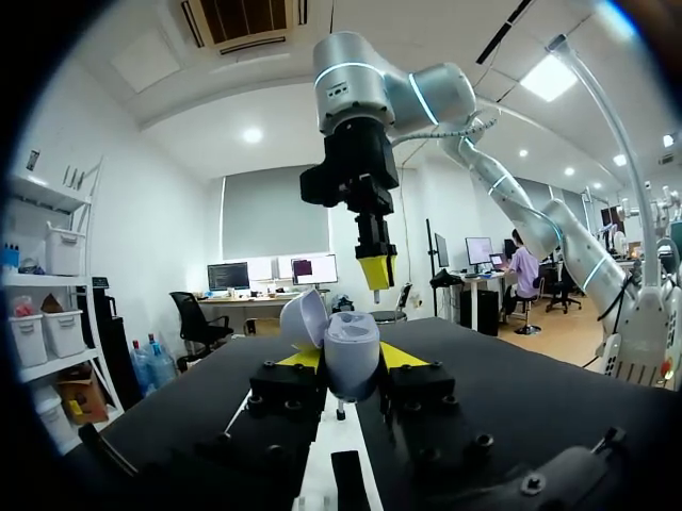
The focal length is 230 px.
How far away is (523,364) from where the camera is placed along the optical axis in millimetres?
255

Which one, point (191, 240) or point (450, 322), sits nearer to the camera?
point (450, 322)

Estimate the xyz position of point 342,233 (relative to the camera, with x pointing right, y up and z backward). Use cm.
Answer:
(-11.9, 34.1, -293.1)

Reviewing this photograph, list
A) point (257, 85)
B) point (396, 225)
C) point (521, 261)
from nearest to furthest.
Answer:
point (257, 85) < point (521, 261) < point (396, 225)

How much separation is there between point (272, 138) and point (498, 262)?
316.1cm

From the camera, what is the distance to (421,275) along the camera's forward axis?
3043 mm

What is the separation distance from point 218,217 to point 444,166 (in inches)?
134.19

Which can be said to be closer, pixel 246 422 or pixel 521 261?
pixel 246 422

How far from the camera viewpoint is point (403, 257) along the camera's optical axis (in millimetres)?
3045

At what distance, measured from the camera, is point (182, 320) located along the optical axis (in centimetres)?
169.3

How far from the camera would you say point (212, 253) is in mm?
2731

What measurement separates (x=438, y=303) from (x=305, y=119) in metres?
2.771

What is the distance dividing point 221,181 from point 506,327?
14.721 ft

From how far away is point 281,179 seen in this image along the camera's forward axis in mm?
2884

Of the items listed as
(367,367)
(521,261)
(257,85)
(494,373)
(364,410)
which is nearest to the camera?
(367,367)

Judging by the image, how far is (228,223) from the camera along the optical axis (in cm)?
278.6

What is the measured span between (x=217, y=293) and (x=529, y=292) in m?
3.589

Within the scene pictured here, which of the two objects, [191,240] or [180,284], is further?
[191,240]

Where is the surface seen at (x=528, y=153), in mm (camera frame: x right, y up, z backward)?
(2732, 1643, -2379)

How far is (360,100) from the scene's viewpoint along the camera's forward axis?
19.6 centimetres

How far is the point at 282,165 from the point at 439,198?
88.61 inches

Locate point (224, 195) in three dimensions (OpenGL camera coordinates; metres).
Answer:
(-1.860, 0.942, -2.809)

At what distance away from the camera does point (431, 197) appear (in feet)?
9.668
